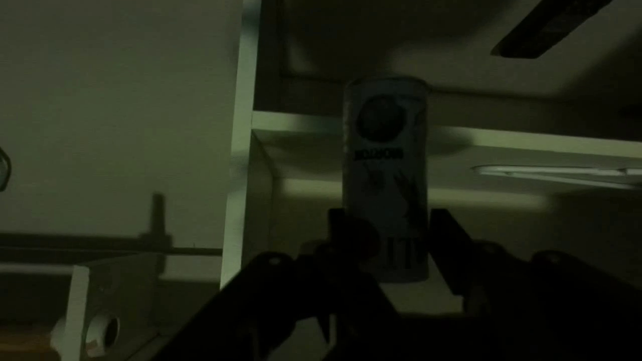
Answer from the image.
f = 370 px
### In this picture, how far from the camera is the canister at column 385, row 180? A rough figure will do.
about 16 cm

### Judging by the image, how wide do you think the canister at column 385, row 180 is? A rough figure will do.
about 4 cm

### wondering how long the canister at column 385, row 180 is
A rough figure will do.
about 9 cm

